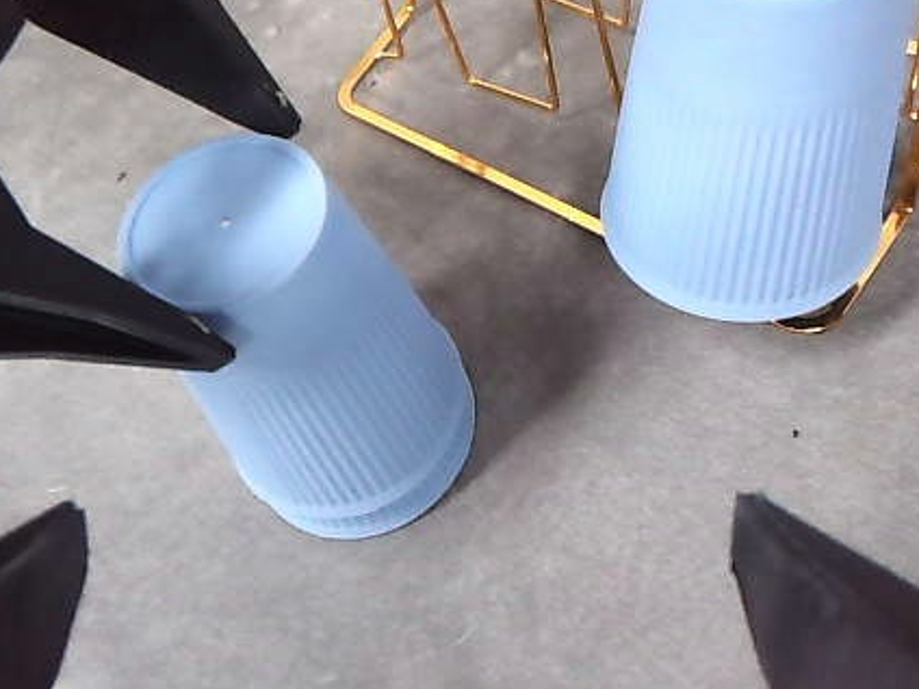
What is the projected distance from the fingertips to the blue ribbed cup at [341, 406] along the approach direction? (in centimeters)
Around 13.3 centimeters
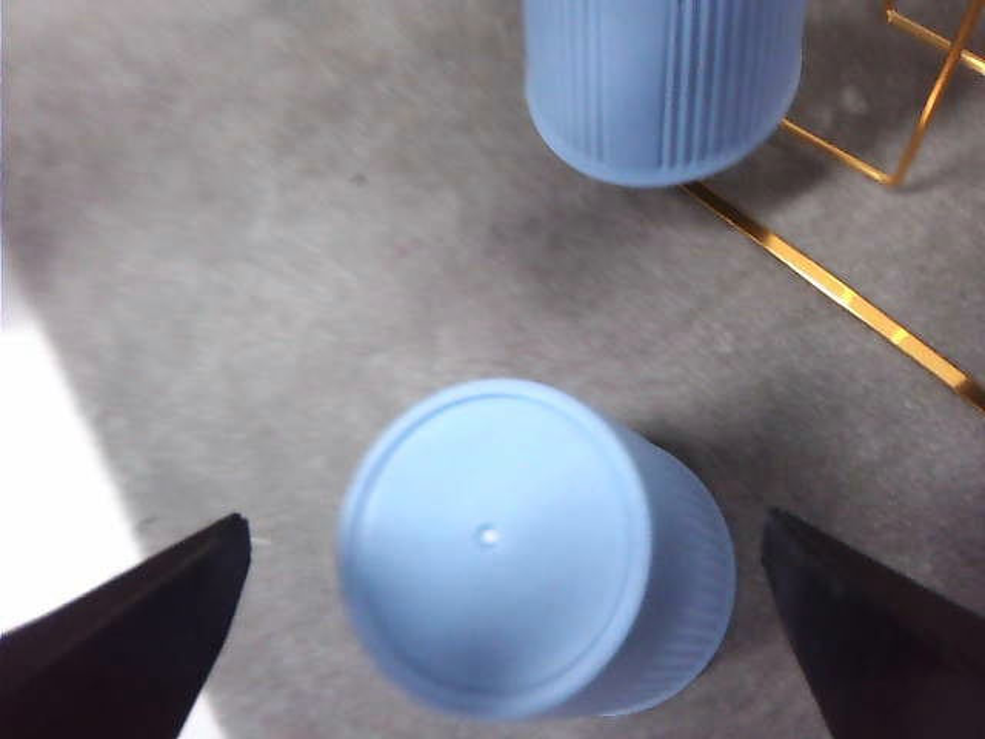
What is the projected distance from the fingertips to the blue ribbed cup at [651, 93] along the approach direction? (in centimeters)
Around 8.0 centimeters
